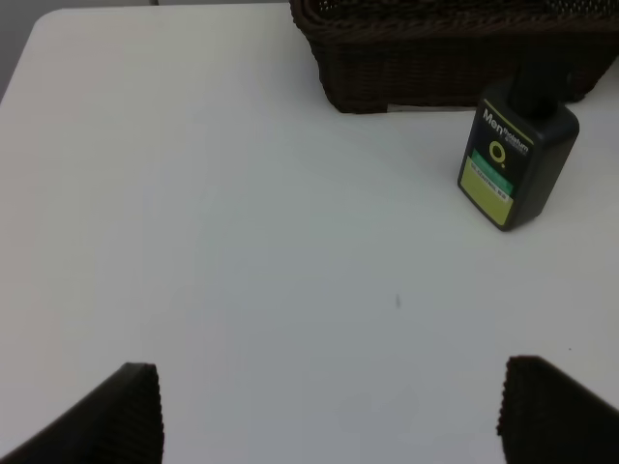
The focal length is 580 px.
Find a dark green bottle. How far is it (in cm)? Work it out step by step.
Pixel: (525, 130)
Edge pixels: (473, 120), (564, 162)
Size in the image = √((564 − 473)² + (162 − 120)²) = 100 px
Physical size ≈ 6.4 cm
Distance from the camera = focal length × physical size ÷ size in the image = 580 × 6.4 ÷ 100 = 37.1 cm
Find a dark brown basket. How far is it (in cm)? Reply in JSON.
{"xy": [383, 52], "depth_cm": 45.8}
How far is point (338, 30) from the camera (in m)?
0.445
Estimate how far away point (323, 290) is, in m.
0.407
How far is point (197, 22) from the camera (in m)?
0.610
